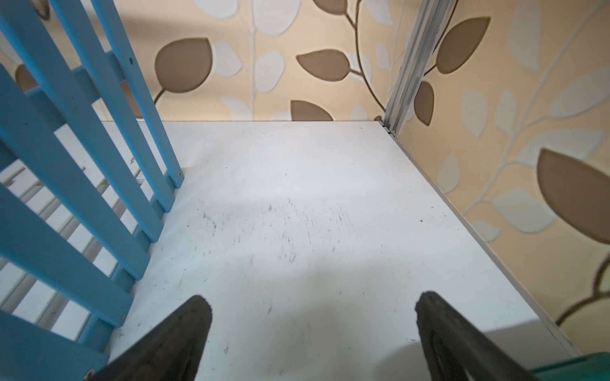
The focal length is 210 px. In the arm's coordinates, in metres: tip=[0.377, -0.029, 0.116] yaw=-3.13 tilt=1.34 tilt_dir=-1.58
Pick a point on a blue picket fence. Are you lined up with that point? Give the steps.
Blue picket fence: at (71, 273)
Spot straight below the gripper: (299, 371)
Error right in the picture ≈ -0.143 m
Error up in the picture ≈ 0.026 m
Picture right, in the arm's axes = (cos(yaw), sin(yaw)) = (cos(-3.13), sin(-3.13)) = (-1.000, -0.012)
Picture up, in the arm's axes = (-sin(yaw), cos(yaw)) = (0.012, -1.000)
Move = error right × picture right + error up × picture up = -0.143 × (-1.000, -0.012) + 0.026 × (0.012, -1.000) = (0.143, -0.024) m
Target = tip + move = (0.377, -0.029) + (0.143, -0.024) = (0.520, -0.053) m
Length of the move = √(0.143² + (-0.024)²) = 0.145 m
Lined up (within 0.02 m)? 0.145 ≥ 0.02, so no
